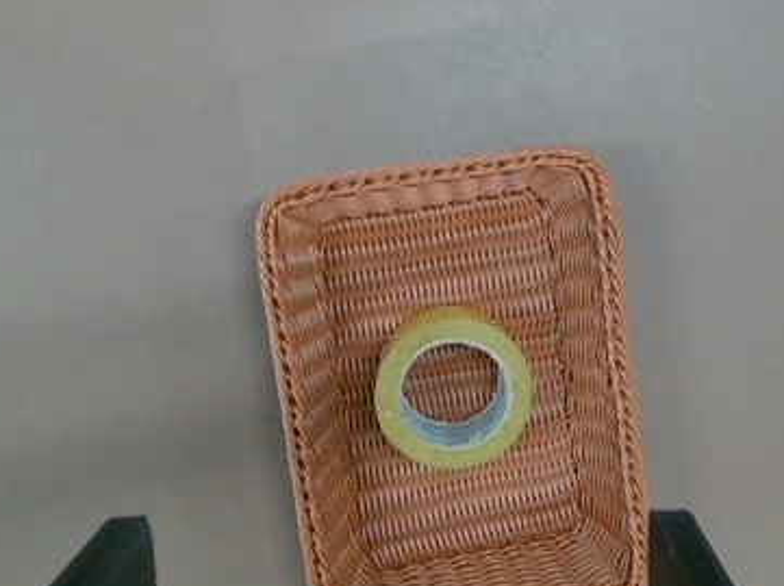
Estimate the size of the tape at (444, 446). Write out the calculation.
Actual size ~ 11.5 cm
Edge pixels: (453, 307), (453, 467)
Apparent size = 467 - 307 = 160 px
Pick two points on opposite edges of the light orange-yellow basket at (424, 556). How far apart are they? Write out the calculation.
Actual size ~ 24.4 cm
Edge pixels: (285, 424), (630, 373)
Apparent size = sqrt((630 - 285)**2 + (424 - 373)**2) = 349 px
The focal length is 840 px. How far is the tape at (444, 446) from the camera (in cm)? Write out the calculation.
Distance = focal length * actual size / apparent size = 840 * 11.5 / 160 = 60.4 cm
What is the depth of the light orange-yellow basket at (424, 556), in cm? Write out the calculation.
Distance = focal length * actual size / apparent size = 840 * 24.4 / 349 = 58.7 cm
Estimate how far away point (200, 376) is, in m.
0.626
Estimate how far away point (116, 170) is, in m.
0.609
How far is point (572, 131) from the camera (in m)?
0.630
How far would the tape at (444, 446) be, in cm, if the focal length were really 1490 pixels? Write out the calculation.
Distance = focal length * actual size / apparent size = 1490 * 11.5 / 160 = 107.1 cm
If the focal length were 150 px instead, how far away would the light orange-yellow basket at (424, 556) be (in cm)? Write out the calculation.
Distance = focal length * actual size / apparent size = 150 * 24.4 / 349 = 10.5 cm
